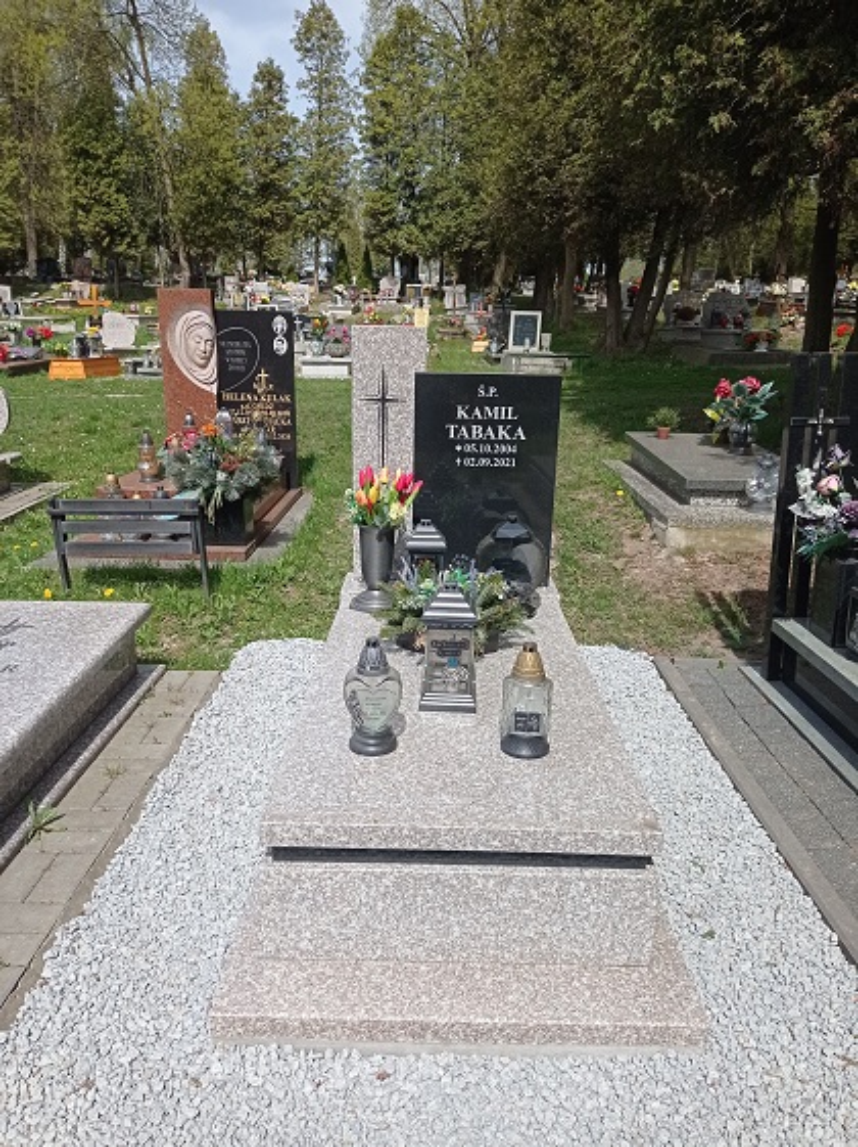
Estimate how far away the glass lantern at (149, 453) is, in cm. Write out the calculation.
Edge pixels: (148, 431), (148, 482)
Physical size ≈ 31.0 cm
Size in pixels = 482 − 431 = 51 px
Focal length ≈ 930 px
Distance from the camera = focal length × physical size ÷ size in pixels = 930 × 31.0 ÷ 51 = 565.3 cm
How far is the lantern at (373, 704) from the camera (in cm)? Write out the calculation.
Edge pixels: (372, 637), (372, 757)
Physical size ≈ 29.5 cm
Size in pixels = 757 − 637 = 120 px
Distance from the camera = focal length × physical size ÷ size in pixels = 930 × 29.5 ÷ 120 = 228.6 cm
